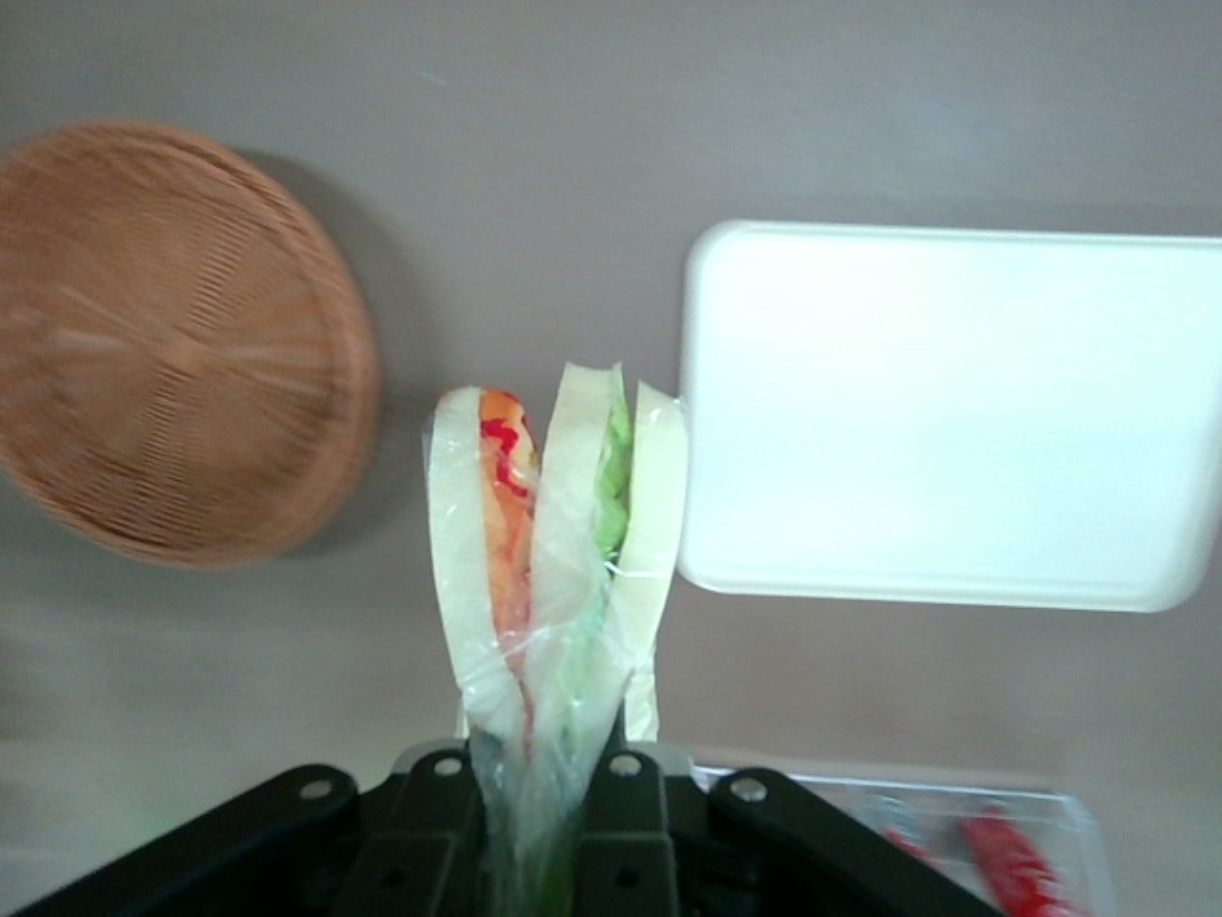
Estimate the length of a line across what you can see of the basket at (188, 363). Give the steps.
Actual span: about 28.7 cm
Edge pixels: (189, 132), (189, 564)
Apparent span = 564 - 132 = 432 px
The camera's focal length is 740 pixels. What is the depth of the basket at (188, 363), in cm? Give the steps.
Depth = focal length * actual span / apparent span = 740 * 28.7 / 432 = 49.2 cm
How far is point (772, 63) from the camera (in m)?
0.462
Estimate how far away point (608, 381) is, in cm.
17.3
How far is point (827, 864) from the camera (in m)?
0.092
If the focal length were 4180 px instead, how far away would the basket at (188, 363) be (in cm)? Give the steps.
Depth = focal length * actual span / apparent span = 4180 * 28.7 / 432 = 277.7 cm
